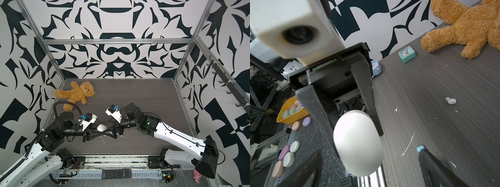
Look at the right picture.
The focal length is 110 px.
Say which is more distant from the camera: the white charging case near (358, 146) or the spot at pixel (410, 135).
spot at pixel (410, 135)
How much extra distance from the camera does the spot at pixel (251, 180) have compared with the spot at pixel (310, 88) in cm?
42.2
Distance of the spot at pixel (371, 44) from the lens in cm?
61.0
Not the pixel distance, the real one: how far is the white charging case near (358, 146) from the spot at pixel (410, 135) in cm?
28.2
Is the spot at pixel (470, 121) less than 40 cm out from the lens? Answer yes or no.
Yes.
